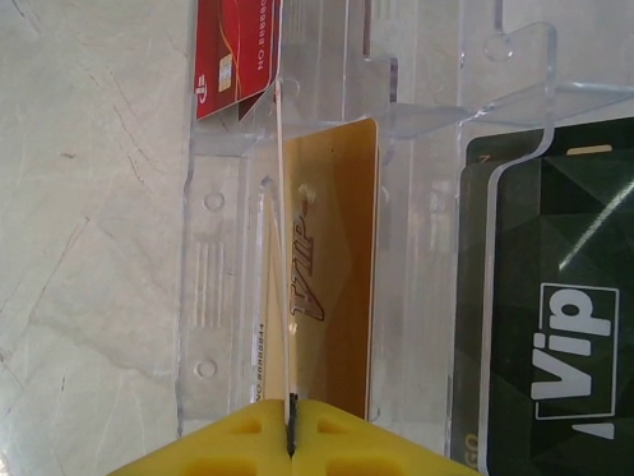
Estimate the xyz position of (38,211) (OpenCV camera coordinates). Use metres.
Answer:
(-0.100, -0.010, 0.173)

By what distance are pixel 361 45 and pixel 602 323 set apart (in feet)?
0.44

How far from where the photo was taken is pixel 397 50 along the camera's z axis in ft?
0.64

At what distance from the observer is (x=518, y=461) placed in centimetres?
11.3

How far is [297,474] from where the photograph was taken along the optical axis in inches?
2.55

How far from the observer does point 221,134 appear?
0.18 meters

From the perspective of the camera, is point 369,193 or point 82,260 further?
point 82,260

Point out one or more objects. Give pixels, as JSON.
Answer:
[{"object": "clear plastic compartment tray", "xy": [226, 277]}]

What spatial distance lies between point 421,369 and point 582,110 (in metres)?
0.12

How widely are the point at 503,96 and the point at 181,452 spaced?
0.600 ft

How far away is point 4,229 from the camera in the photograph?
0.17 meters

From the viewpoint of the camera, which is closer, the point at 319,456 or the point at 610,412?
the point at 319,456

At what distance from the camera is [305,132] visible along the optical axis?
0.19 m

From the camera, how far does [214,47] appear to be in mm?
166

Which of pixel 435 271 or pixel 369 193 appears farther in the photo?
pixel 435 271

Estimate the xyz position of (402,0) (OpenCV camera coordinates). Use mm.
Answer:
(33, -92, 196)

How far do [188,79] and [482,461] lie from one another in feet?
0.50

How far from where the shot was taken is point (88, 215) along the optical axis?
0.18 meters
